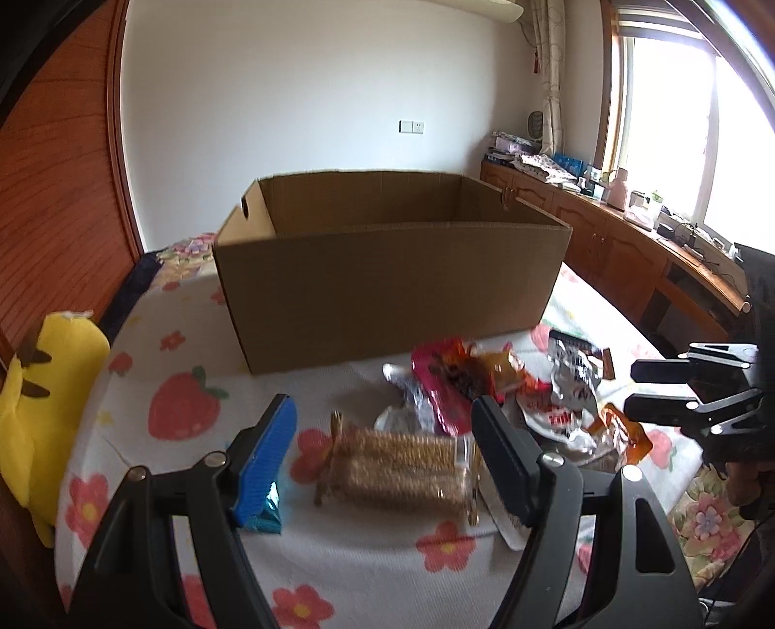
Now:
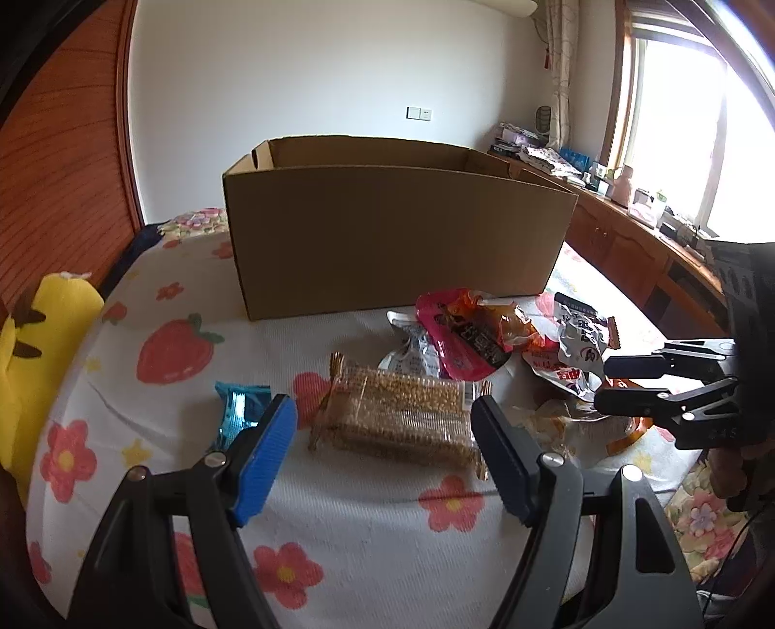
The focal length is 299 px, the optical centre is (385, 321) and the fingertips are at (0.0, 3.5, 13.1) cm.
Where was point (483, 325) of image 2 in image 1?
[476, 376]
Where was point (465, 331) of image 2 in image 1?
[458, 381]
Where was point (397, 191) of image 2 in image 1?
[387, 252]
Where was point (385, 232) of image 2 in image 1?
[377, 291]
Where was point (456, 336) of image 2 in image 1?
[450, 387]
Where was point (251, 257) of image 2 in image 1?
[248, 321]
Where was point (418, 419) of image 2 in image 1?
[413, 476]
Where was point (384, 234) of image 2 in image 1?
[376, 292]
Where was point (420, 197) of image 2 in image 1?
[410, 254]
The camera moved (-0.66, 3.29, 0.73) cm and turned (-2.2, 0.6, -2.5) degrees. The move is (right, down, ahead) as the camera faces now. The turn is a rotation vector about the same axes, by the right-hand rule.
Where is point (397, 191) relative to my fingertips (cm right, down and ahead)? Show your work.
In image 1: (387, 252)
Lens distortion: too large to triangulate
Estimated depth ≈ 18.8 cm
Right of the camera ≈ 0.9 cm
Down from the camera ≈ -8.8 cm
Offset = (right, down, depth) - fingertips = (0.9, -8.8, 18.8) - (0.0, 3.5, 13.1) = (0.9, -12.3, 5.7) cm
Is that point where the fingertips would close? no
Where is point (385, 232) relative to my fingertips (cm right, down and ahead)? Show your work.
In image 1: (377, 291)
Lens distortion: small
Without the rotation = (377, 291) rotated by (2.2, -0.6, 2.5) degrees = (375, 279)
Disparity in y = 279 - 232 = 47 px
Pixels from centre = 279 - 321 = -42 px
Depth = (focal length · move down - pixels from centre · move ahead) / disparity = (299 · 3.29 - (-42) · 0.73) / 47 = (983.71 - (-30.66)) / 47 = 1014.37 / 47 = 21.6 cm
Right of the camera ≈ 0.1 cm
Down from the camera ≈ -6.6 cm
Offset = (right, down, depth) - fingertips = (0.1, -6.6, 21.6) - (0.0, 3.5, 13.1) = (0.1, -10.1, 8.5) cm
Is that point where the fingertips would close? no
